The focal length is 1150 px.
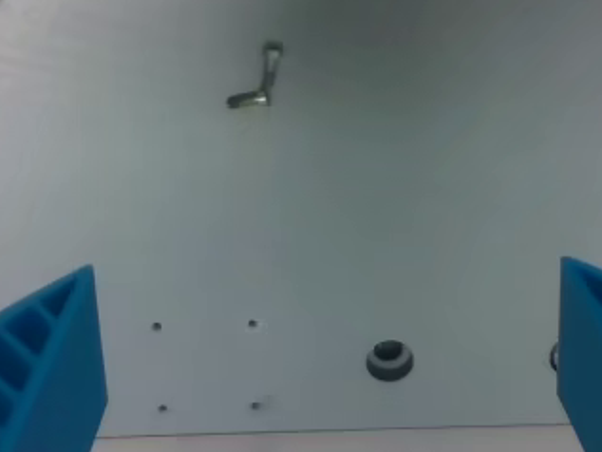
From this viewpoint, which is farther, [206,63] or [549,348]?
[549,348]

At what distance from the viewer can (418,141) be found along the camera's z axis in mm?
411

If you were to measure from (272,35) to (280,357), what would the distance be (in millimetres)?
127

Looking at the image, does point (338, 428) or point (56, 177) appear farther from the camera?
point (338, 428)

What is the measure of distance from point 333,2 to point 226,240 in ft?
0.315

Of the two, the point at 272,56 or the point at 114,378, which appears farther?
the point at 114,378

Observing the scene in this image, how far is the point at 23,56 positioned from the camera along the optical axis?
39.7 cm

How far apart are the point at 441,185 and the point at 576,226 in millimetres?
53

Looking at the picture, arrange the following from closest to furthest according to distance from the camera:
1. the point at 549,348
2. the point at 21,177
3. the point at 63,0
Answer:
the point at 63,0, the point at 21,177, the point at 549,348

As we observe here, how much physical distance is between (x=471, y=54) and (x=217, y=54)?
88 millimetres

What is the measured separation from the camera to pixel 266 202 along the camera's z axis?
0.419m

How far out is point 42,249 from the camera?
0.426 meters

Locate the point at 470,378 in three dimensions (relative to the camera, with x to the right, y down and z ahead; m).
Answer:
(0.066, 0.060, 0.450)

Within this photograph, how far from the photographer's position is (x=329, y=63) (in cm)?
39.9

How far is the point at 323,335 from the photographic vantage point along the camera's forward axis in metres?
0.441

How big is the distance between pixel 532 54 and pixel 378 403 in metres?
0.149

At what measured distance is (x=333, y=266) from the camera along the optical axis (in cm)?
43.0

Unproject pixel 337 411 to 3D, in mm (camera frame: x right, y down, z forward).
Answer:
(14, 73, 455)

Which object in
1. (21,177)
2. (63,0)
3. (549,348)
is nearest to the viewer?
(63,0)

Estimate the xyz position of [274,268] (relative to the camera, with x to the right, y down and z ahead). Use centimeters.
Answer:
(-1.0, 1.6, 43.0)

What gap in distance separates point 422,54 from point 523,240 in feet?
0.268

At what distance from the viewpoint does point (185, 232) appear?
1.392 ft

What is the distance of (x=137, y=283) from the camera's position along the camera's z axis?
0.432 metres
